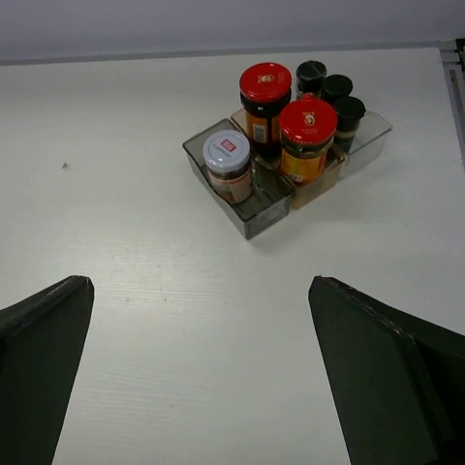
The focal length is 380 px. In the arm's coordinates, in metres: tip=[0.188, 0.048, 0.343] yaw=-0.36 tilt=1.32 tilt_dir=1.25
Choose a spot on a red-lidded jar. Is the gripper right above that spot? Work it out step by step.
Red-lidded jar: at (309, 120)
Where the gripper would land: (247, 376)
Error right in the image: about 0.091 m
Error up in the image: about 0.261 m
Image right, in the arm's axes = (cos(yaw), sin(yaw)) = (cos(-0.36), sin(-0.36)) = (0.936, -0.352)
Image up, in the arm's axes = (-sin(yaw), cos(yaw)) = (0.352, 0.936)
Move = error right * image right + error up * image up = 0.091 * (0.936, -0.352) + 0.261 * (0.352, 0.936) = (0.177, 0.212) m
Goal = tip + move = (0.188, 0.048) + (0.177, 0.212) = (0.365, 0.260) m
Distance to move = sqrt(0.177^2 + 0.212^2) = 0.276 m
Lined up (within 0.02 m)? 0.276 >= 0.02, so no
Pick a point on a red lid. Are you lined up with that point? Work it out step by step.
Red lid: at (265, 81)
Where the gripper would land: (247, 376)
Error right in the image: about 0.047 m
Error up in the image: about 0.332 m
Image right, in the arm's axes = (cos(yaw), sin(yaw)) = (cos(-0.36), sin(-0.36)) = (0.936, -0.352)
Image up, in the arm's axes = (-sin(yaw), cos(yaw)) = (0.352, 0.936)
Move = error right * image right + error up * image up = 0.047 * (0.936, -0.352) + 0.332 * (0.352, 0.936) = (0.161, 0.294) m
Goal = tip + move = (0.188, 0.048) + (0.161, 0.294) = (0.349, 0.342) m
Distance to move = sqrt(0.161^2 + 0.294^2) = 0.335 m
Lined up (within 0.02 m)? 0.335 >= 0.02, so no
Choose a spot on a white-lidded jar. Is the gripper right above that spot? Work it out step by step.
White-lidded jar: at (227, 147)
Where the gripper would land: (247, 376)
Error right in the image: about -0.008 m
Error up in the image: about 0.265 m
Image right, in the arm's axes = (cos(yaw), sin(yaw)) = (cos(-0.36), sin(-0.36)) = (0.936, -0.352)
Image up, in the arm's axes = (-sin(yaw), cos(yaw)) = (0.352, 0.936)
Move = error right * image right + error up * image up = -0.008 * (0.936, -0.352) + 0.265 * (0.352, 0.936) = (0.086, 0.251) m
Goal = tip + move = (0.188, 0.048) + (0.086, 0.251) = (0.274, 0.299) m
Distance to move = sqrt(0.086^2 + 0.251^2) = 0.265 m
Lined up (within 0.02 m)? 0.265 >= 0.02, so no
